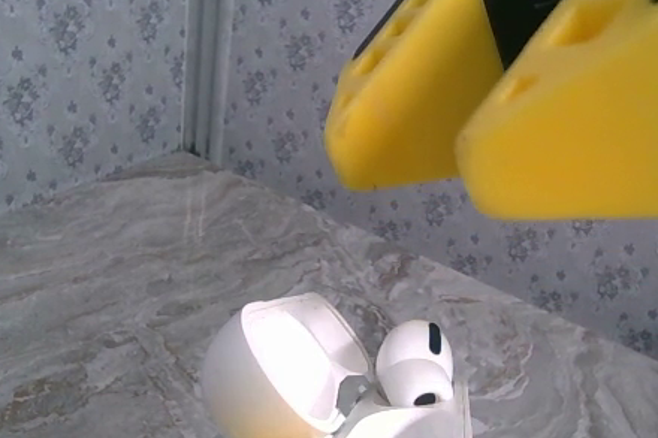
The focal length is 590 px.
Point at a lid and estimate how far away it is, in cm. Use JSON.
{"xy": [277, 364], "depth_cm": 8.7}
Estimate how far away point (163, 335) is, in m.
0.499
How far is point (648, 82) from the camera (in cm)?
7.0
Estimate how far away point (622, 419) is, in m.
0.548
